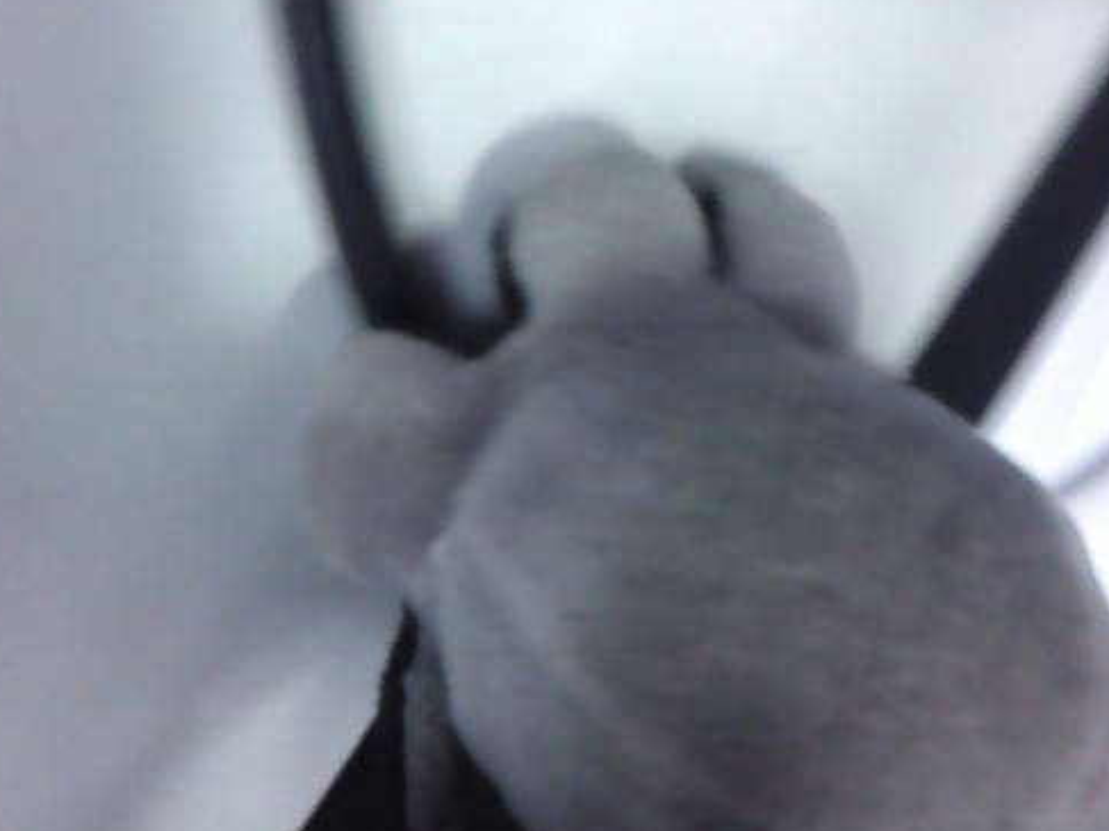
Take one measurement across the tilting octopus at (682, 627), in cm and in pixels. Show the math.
Actual span ≈ 4.6 cm
Opposite edges: (483, 768), (966, 426)
Span in the image = √((966 - 483)² + (768 - 426)²) = 592 px
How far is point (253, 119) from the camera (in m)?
0.10
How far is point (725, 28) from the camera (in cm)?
11.4
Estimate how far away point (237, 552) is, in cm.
11.3
